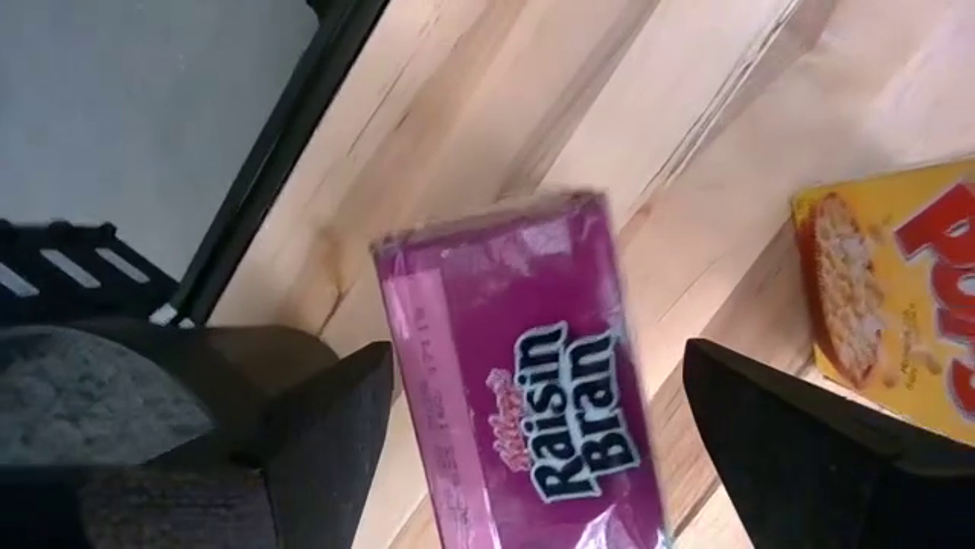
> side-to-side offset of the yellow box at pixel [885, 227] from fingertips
About 10 cm right, I think.
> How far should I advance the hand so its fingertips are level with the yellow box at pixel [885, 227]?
Roughly 4 cm.
